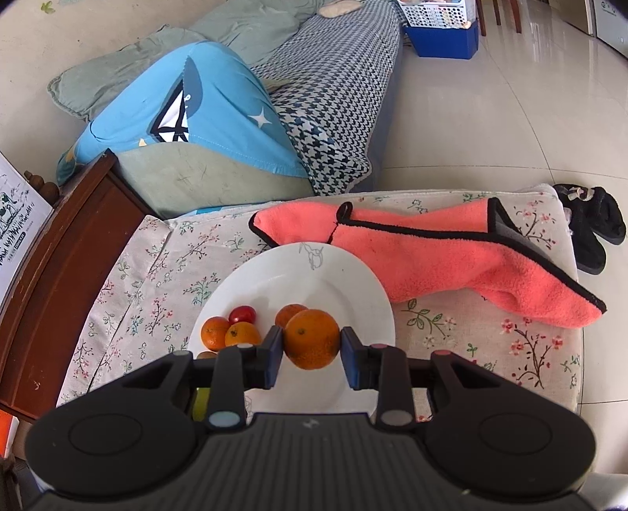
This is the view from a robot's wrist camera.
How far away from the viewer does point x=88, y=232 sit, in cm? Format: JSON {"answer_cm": 38.0}
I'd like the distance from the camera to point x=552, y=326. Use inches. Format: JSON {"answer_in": 6.4}
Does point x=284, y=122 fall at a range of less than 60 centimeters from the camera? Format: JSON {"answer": true}
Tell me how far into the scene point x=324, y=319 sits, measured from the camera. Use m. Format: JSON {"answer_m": 0.135}
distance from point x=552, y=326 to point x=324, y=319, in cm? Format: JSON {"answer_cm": 18.0}
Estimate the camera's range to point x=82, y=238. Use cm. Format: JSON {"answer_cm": 36.8}
